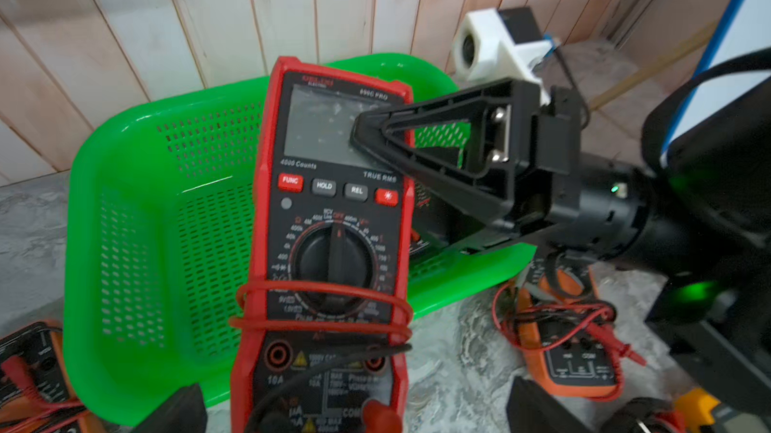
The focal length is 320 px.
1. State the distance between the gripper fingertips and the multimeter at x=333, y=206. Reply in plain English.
Distance from the claw tips to the multimeter at x=333, y=206 is estimated at 8 cm.
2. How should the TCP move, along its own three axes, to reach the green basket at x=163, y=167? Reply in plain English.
Measured from the fingertips in the gripper's own frame, the green basket at x=163, y=167 lies 21 cm left, 3 cm down and 27 cm forward.
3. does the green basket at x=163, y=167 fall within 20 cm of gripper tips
no
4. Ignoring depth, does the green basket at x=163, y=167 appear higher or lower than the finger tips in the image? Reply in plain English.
The green basket at x=163, y=167 is higher in the image.
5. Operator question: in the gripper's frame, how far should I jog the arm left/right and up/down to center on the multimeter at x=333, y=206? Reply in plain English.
To center the multimeter at x=333, y=206 on the tool axis, the gripper moves 1 cm left and 2 cm up.
